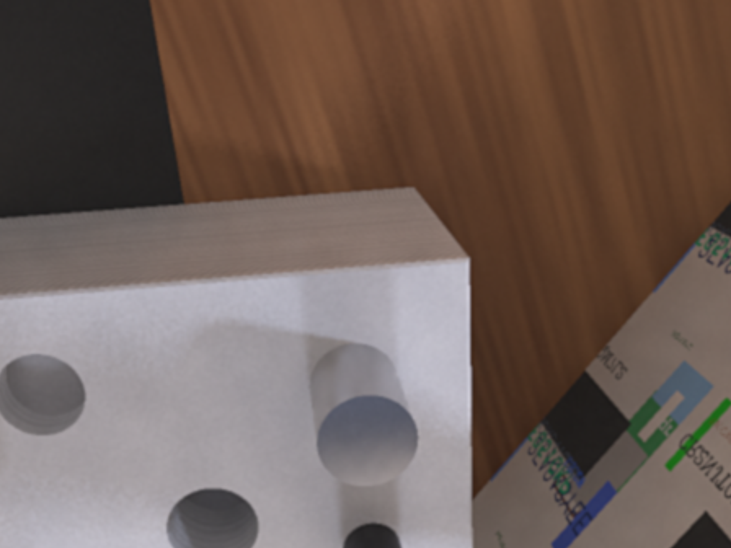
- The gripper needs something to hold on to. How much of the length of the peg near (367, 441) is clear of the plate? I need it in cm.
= 1.7
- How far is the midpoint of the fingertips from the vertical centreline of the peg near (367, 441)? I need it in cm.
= 2.7
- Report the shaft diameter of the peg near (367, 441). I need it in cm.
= 1.3
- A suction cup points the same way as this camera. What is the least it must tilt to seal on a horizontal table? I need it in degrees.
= 19
